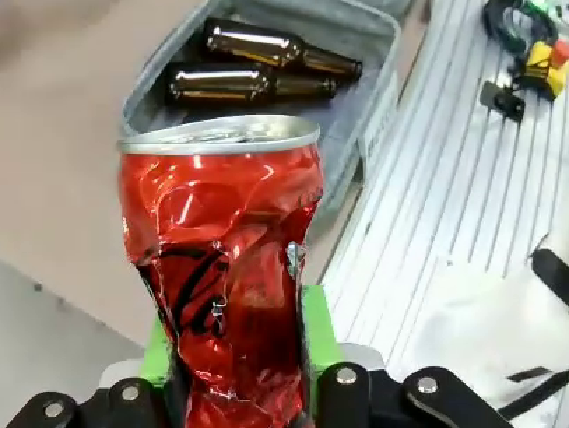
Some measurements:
[INFO] crushed red can (x, y): column 222, row 284
[INFO] depth reading for the surface at column 341, row 207: 52.2 cm
[INFO] estimated depth of the surface at column 137, row 279: 48.5 cm
